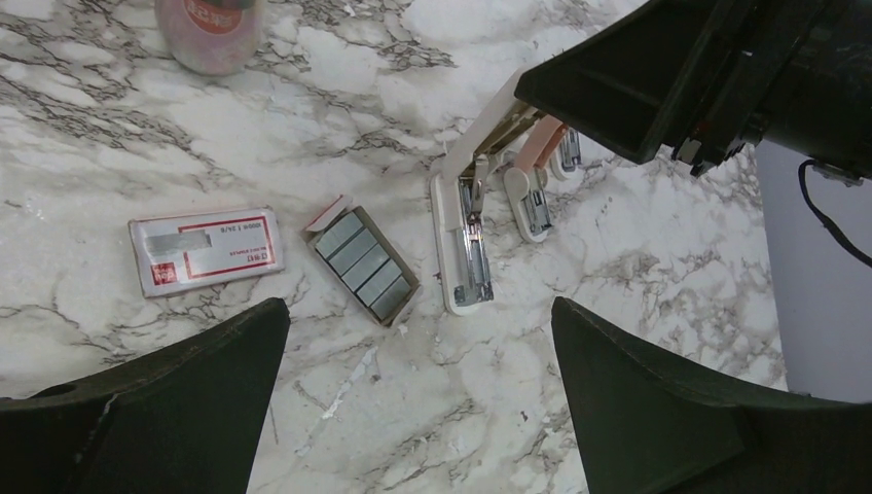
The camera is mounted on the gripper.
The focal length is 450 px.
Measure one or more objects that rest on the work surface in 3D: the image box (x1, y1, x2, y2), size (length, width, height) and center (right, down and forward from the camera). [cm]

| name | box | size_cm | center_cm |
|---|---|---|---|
| open box of staples | [304, 196, 421, 327] | [8.5, 4.0, 1.9] | [-4.3, 0.9, 28.5] |

